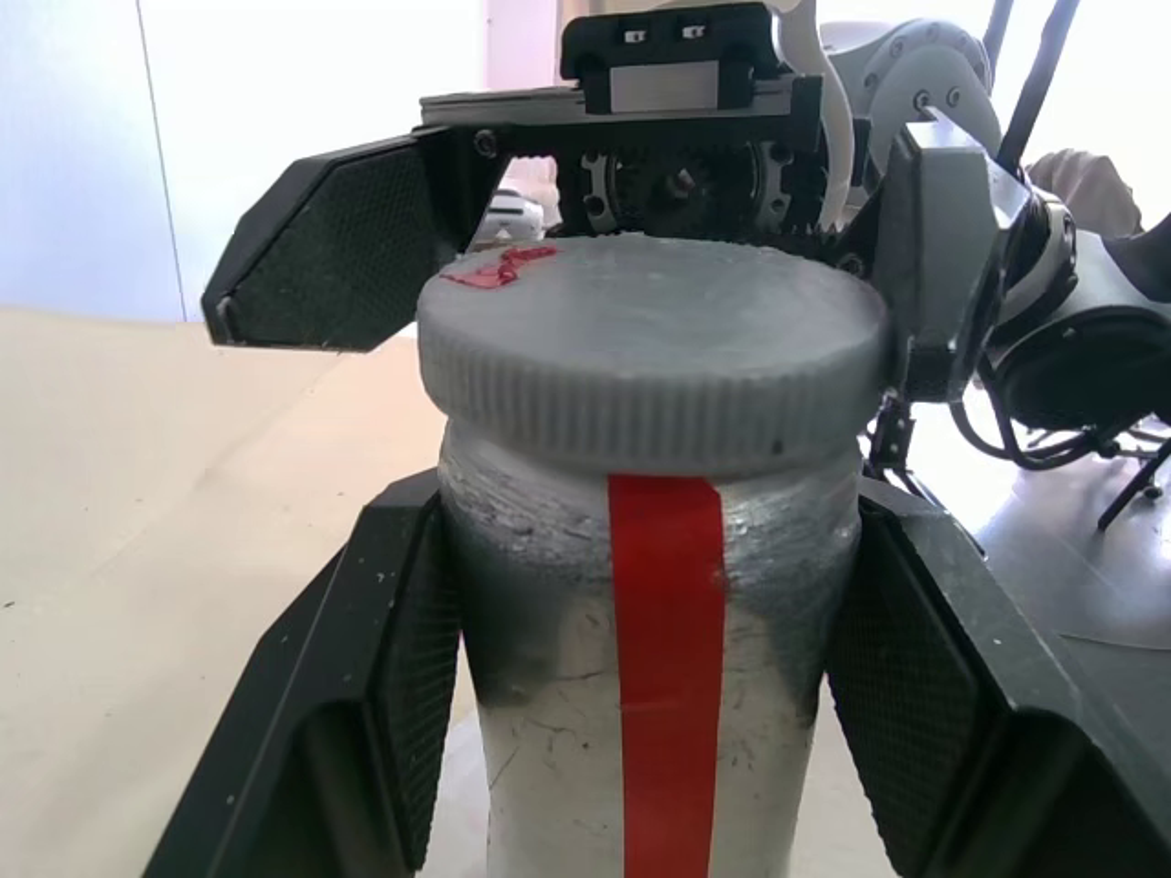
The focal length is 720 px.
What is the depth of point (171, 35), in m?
0.854
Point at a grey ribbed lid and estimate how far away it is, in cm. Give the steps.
Position in the image: (632, 355)
Edges: (420, 342), (886, 366)
Span in the image = sqrt((886 - 420)^2 + (366 - 342)^2) = 467 px
Actual span ≈ 4.3 cm
Distance = focal length * actual span / span in the image = 720 * 4.3 / 467 = 6.6 cm
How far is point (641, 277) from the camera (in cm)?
8.0
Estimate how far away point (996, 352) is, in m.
0.288
